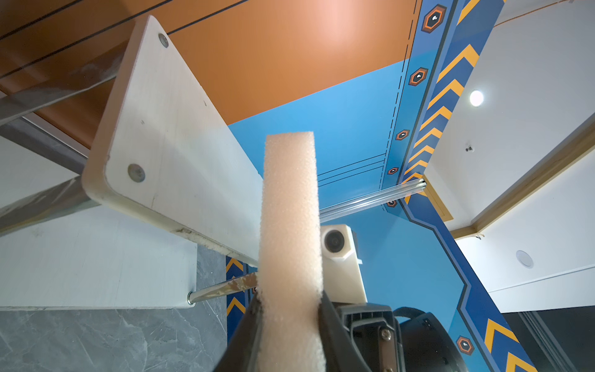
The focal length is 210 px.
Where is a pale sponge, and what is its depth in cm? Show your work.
Pixel: (290, 256)
Endpoints: (259, 252), (321, 252)
Apparent span = 321 - 259 = 62 px
Actual span ≈ 2.7 cm
Depth = focal length × actual span / apparent span = 210 × 2.7 / 62 = 9.1 cm
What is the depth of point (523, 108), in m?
1.468
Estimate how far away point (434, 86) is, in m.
0.548
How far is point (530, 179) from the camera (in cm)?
155.4
